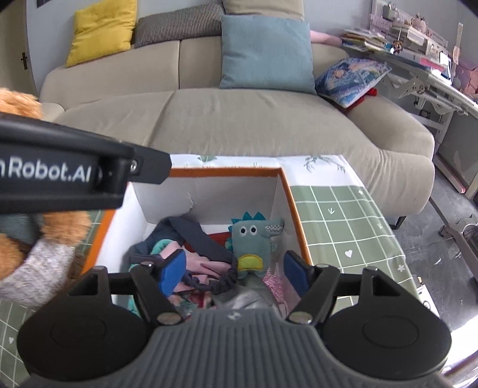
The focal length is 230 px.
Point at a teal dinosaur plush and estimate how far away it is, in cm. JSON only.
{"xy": [254, 242], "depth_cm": 26.8}
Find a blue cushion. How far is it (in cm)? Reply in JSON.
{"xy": [266, 54], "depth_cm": 82.0}
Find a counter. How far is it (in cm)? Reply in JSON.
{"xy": [344, 227], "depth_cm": 35.9}
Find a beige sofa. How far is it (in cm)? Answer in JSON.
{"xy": [239, 119], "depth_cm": 63.5}
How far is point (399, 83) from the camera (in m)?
0.88
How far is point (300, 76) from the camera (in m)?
0.86
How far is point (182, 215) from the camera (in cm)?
33.6
